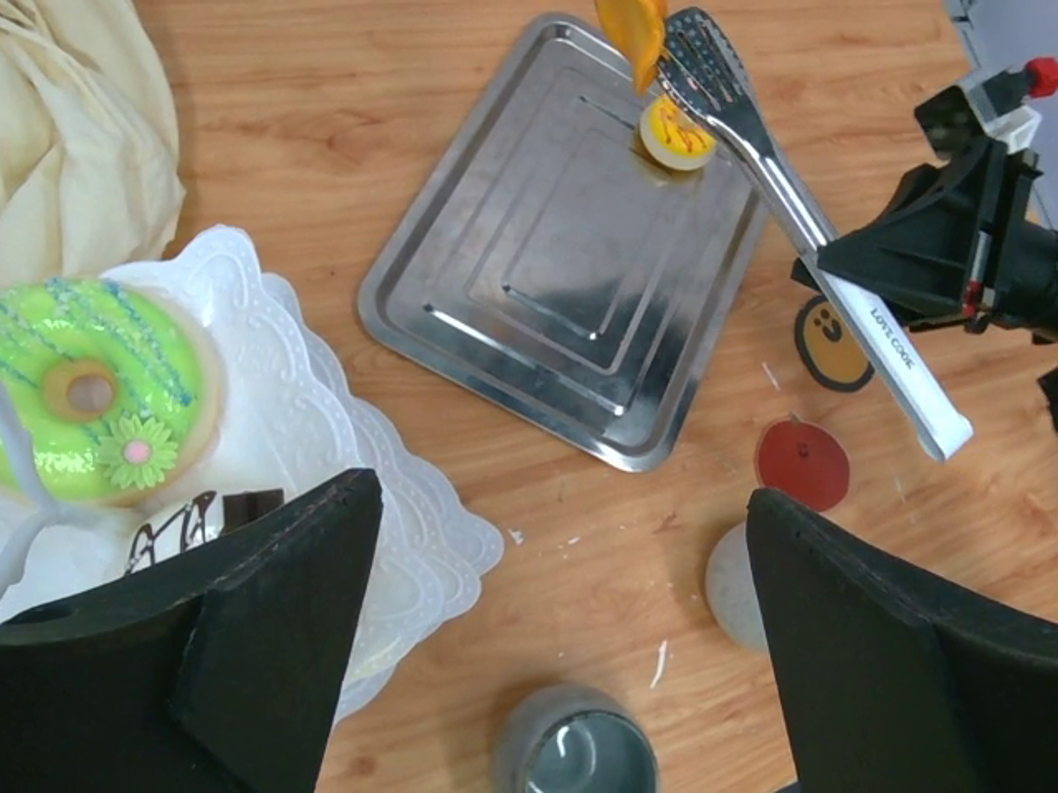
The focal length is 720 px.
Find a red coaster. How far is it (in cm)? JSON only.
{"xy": [802, 461], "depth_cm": 58.2}
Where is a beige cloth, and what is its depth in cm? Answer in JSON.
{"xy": [14, 114], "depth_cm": 38.8}
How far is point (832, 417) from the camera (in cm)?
60.2
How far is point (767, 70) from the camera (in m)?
0.68
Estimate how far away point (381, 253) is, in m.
0.52
